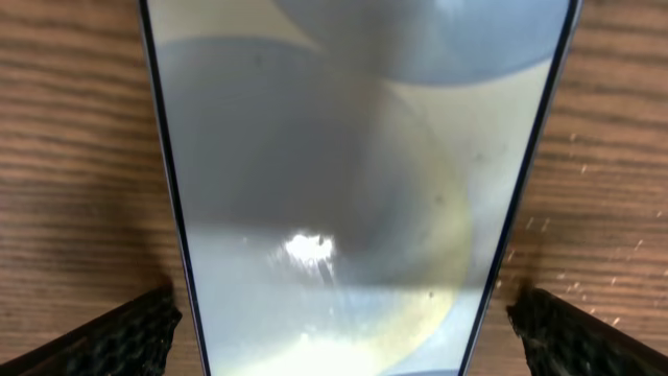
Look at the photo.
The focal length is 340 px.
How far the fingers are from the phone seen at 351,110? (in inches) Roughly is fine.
2

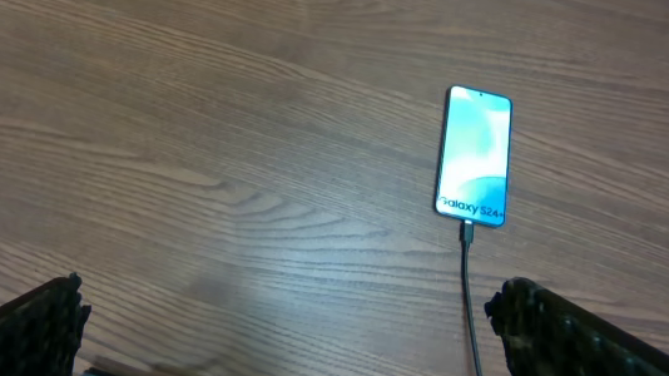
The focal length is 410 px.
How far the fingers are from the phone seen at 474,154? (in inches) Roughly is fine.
17

